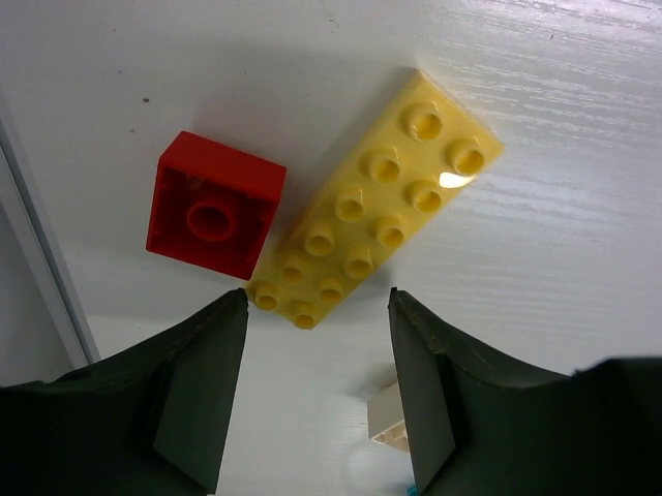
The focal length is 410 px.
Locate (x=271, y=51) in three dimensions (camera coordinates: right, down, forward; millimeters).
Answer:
(-16, -51, 105)

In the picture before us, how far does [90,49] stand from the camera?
10.5cm

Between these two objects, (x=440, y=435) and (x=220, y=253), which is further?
(x=220, y=253)

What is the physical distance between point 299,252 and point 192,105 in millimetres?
54

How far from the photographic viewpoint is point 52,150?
4.83 inches

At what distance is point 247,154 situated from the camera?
0.119 metres

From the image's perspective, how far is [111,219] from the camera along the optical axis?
5.44 inches

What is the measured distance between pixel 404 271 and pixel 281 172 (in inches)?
2.36

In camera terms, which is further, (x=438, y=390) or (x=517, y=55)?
(x=517, y=55)

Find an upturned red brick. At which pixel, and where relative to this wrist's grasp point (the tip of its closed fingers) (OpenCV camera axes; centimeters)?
(215,219), offset (-2.8, -2.7, -3.1)

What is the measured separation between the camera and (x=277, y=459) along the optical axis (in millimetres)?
243

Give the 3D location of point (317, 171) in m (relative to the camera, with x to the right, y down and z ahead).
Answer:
(-0.006, -0.024, 0.125)

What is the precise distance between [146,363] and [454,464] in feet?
0.204

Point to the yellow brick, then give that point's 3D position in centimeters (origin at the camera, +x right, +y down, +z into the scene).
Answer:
(378,202), at (1.3, -1.4, 11.9)

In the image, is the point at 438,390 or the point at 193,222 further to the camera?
the point at 193,222

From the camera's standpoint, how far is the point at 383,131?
0.108 metres

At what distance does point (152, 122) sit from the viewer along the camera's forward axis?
0.383 ft

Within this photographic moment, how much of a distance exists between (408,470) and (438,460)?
197 mm

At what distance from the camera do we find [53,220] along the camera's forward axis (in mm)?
139
